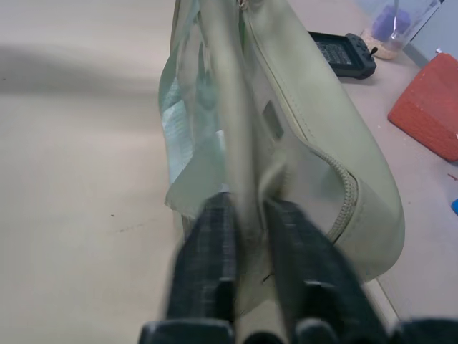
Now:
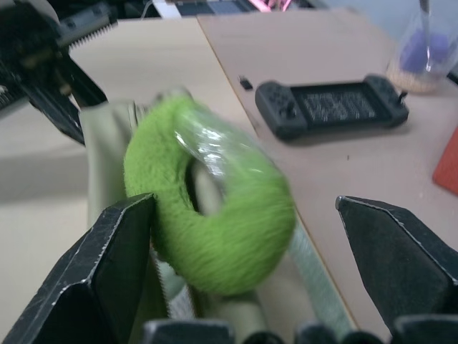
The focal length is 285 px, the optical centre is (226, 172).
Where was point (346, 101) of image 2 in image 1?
[330, 50]
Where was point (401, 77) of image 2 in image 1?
[371, 42]
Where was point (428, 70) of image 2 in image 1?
[393, 38]
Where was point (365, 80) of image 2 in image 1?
[346, 36]
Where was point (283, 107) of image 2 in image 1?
hidden
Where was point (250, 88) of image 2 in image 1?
hidden
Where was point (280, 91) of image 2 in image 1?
hidden
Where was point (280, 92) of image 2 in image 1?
hidden
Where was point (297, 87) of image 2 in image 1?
hidden
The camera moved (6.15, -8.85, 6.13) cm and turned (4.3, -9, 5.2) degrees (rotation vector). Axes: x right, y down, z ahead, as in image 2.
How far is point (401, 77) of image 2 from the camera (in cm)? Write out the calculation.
In image 1: (371, 42)
Lens distortion: small
With the camera's turn undone = (371, 42) rotated by (-4.3, 9, -5.2) degrees = (414, 41)
Parallax in y = 41 - 77 = -36 px
Pixels from centre = 41 - 172 = -131 px
Depth = (focal length * move down - pixels from centre * move ahead) / parallax = (285 * (-8.85) - (-131) * 6.13) / (-36) = (-2522.25 - (-803.03)) / (-36) = -1719.22 / (-36) = 47.8 cm
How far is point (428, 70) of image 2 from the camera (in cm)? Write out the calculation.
In image 1: (393, 38)
Lens distortion: small
With the camera's turn undone = (393, 38) rotated by (-4.3, 9, -5.2) degrees = (438, 33)
Parallax in y = 33 - 70 = -37 px
Pixels from centre = 33 - 172 = -139 px
Depth = (focal length * move down - pixels from centre * move ahead) / parallax = (285 * (-8.85) - (-139) * 6.13) / (-37) = (-2522.25 - (-852.07)) / (-37) = -1670.18 / (-37) = 45.1 cm
